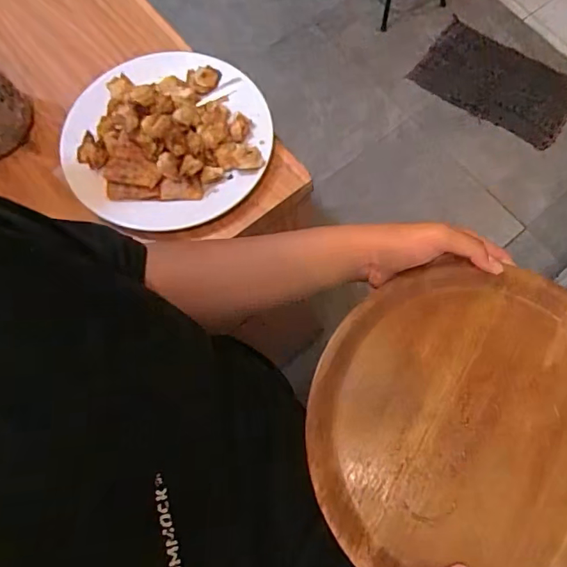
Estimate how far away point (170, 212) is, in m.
0.544
